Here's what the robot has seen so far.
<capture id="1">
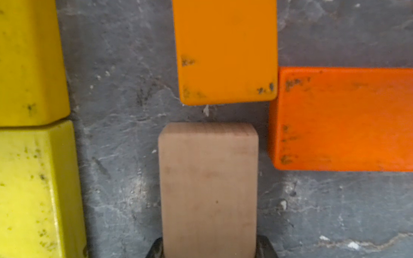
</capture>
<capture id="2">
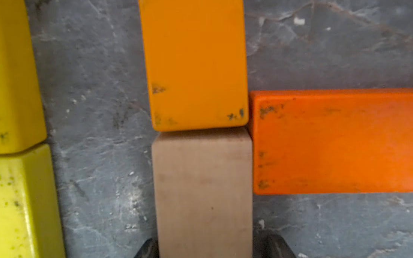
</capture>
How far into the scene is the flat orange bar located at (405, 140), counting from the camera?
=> 73 millimeters
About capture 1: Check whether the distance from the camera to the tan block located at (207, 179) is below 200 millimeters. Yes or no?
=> Yes
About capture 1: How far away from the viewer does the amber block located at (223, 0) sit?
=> 65 millimeters
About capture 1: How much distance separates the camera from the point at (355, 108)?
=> 71 millimeters
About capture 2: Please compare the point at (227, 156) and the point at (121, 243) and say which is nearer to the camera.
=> The point at (227, 156)
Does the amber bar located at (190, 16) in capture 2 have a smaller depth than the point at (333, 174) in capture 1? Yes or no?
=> Yes
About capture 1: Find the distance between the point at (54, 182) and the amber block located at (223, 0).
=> 71 millimeters
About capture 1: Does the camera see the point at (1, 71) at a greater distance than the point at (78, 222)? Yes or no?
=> No
